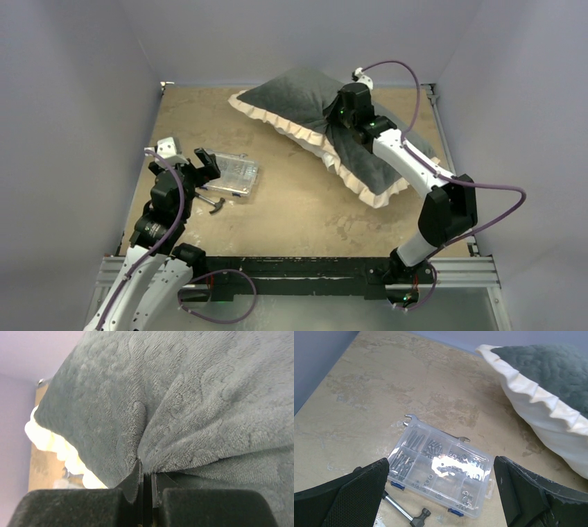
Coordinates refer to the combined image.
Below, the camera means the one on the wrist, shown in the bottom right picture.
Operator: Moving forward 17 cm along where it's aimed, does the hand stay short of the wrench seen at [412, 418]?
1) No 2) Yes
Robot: 2
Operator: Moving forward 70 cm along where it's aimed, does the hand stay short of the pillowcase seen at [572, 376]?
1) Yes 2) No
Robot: 2
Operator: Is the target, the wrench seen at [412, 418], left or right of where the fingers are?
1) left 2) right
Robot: 1
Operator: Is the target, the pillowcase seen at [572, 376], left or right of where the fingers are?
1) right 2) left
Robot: 1
